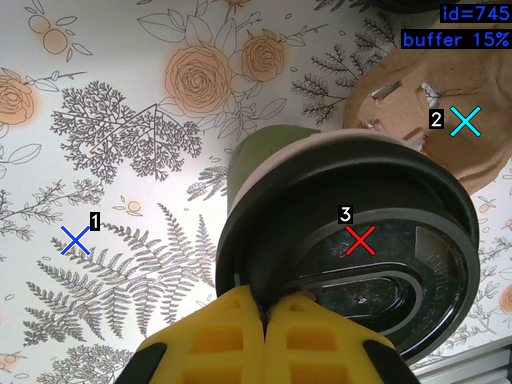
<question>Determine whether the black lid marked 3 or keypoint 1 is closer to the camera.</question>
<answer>The black lid marked 3 is nearer the lens.</answer>
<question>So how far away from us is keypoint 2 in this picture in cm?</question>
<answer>Depth: 20.6 cm.</answer>
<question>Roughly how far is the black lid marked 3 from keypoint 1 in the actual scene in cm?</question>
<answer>The distance is about 19.2 cm.</answer>
